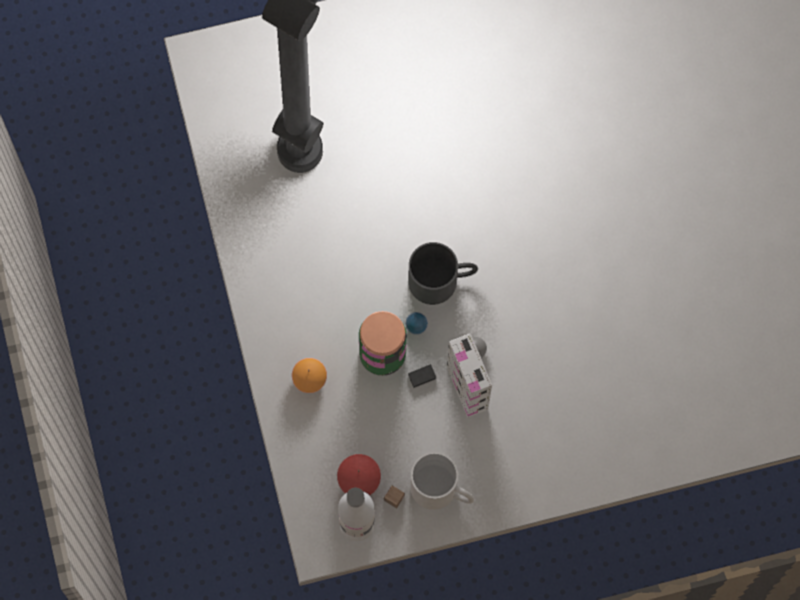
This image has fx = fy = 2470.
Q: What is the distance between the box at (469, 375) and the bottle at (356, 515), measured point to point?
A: 0.3 meters
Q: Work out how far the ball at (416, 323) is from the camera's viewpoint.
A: 4.3 meters
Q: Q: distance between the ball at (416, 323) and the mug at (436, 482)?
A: 0.3 meters
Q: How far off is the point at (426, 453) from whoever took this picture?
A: 4.2 meters
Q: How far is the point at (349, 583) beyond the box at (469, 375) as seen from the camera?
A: 0.8 meters
